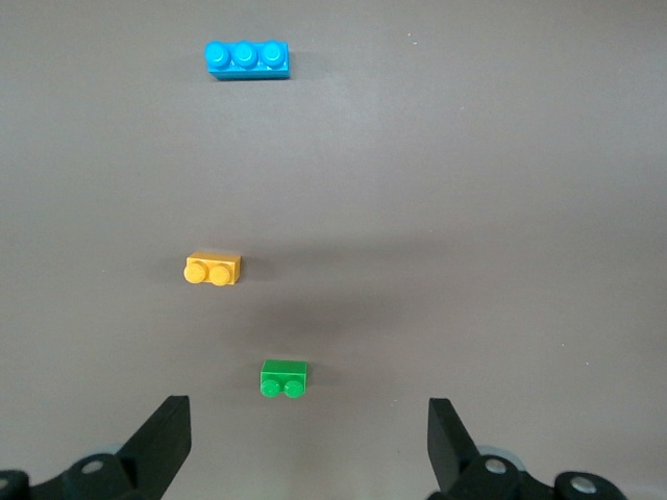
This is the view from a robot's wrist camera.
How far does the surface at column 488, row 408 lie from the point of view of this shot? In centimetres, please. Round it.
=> 63
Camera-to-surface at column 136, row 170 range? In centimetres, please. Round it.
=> 53
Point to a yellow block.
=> column 215, row 269
